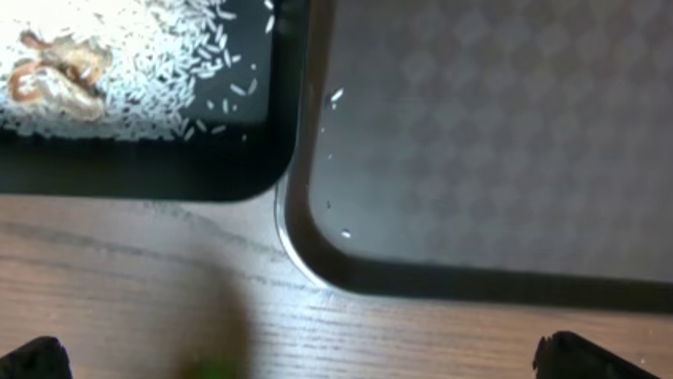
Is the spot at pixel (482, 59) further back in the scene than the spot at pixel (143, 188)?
yes
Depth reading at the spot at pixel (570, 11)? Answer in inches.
8.5in
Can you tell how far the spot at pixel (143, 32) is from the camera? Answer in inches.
7.5in
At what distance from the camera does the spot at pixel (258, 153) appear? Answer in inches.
8.3in
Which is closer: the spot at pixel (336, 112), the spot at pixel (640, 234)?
the spot at pixel (336, 112)
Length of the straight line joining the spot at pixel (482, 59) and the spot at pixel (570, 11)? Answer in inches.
1.5in
